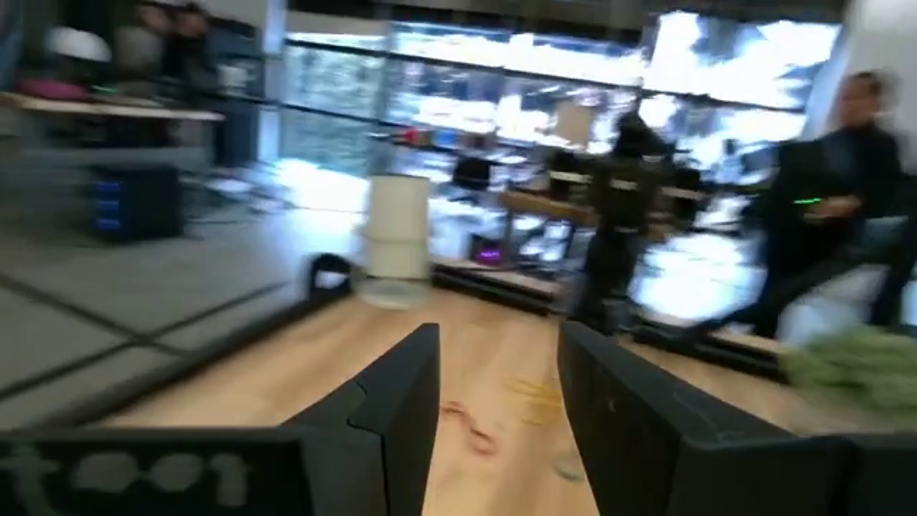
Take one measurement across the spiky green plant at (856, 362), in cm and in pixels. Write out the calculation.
Real span ≈ 9.6 cm
Opposite edges: (844, 408), (866, 327)
Span in pixels = sqrt((866 - 844)^2 + (408 - 327)^2) = 84 px
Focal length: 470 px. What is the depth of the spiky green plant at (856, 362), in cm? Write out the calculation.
Depth = focal length * real span / span in pixels = 470 * 9.6 / 84 = 53.7 cm
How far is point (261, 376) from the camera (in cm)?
49.1
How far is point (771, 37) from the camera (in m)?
3.206
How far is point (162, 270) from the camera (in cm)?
270.9
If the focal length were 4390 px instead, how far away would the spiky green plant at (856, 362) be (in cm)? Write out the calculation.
Depth = focal length * real span / span in pixels = 4390 * 9.6 / 84 = 501.7 cm
